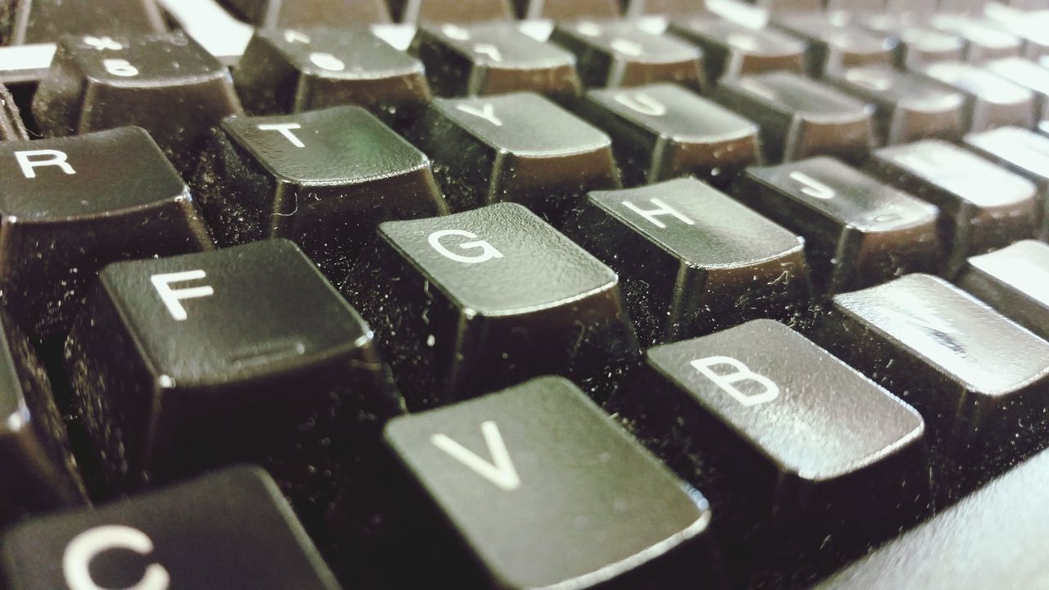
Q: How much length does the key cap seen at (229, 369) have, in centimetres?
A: I'd guess 1.9 cm.
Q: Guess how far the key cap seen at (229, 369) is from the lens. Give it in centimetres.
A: Around 7.5 cm.
